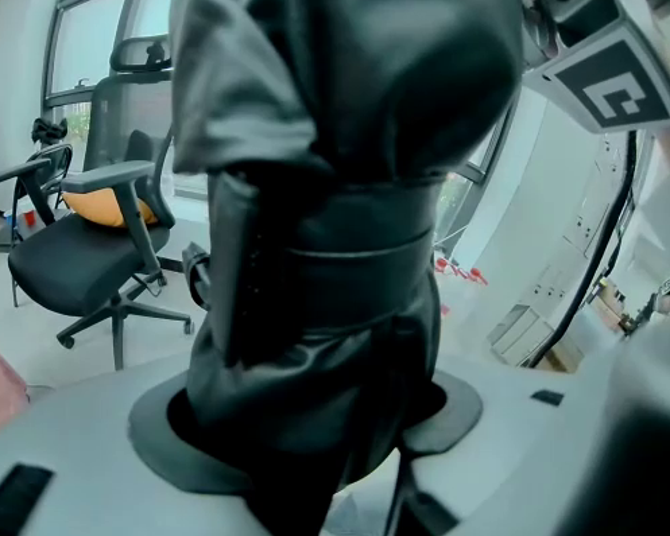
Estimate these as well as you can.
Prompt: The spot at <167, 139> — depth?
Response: 0.457 m.

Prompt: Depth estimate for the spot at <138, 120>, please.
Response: 0.400 m.

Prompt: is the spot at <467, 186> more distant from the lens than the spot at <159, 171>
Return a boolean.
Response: True

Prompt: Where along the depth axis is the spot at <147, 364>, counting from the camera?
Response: 0.580 m.

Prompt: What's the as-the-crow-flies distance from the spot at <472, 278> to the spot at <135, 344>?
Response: 1.813 m.

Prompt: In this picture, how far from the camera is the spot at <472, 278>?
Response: 1.174 m.

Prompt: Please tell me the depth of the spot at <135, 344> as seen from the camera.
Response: 0.624 m.

